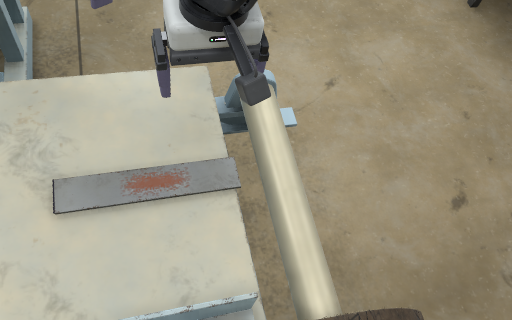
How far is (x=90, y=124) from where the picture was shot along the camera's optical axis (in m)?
0.814

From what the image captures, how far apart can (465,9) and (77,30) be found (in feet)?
6.287

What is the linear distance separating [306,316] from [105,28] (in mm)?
1676

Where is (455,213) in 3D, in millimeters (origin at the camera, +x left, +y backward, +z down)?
(-769, -1781, 206)

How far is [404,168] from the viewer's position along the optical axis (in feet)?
6.074

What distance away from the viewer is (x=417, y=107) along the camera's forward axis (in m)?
2.023

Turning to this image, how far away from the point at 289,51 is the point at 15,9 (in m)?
1.120

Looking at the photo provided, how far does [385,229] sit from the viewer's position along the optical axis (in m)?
1.703

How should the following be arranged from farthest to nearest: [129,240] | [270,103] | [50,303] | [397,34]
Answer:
[397,34] → [270,103] → [129,240] → [50,303]

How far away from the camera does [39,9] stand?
78.41 inches

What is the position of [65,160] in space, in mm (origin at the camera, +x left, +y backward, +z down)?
(319, -773, 1)

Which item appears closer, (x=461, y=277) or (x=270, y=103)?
(x=270, y=103)

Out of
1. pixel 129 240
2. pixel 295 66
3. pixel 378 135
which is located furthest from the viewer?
pixel 295 66

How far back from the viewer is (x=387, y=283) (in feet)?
5.251

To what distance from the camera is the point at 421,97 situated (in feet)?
6.744

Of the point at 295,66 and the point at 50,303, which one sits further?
the point at 295,66

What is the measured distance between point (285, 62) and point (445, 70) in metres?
0.765

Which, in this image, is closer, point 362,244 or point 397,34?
point 362,244

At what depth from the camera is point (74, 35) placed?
6.391 feet

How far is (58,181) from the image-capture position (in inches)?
29.38

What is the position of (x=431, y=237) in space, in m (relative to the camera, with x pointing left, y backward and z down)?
(-0.651, -1.714, 0.287)

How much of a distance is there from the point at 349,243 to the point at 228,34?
1.340 meters

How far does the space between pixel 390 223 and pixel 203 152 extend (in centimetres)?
110.6
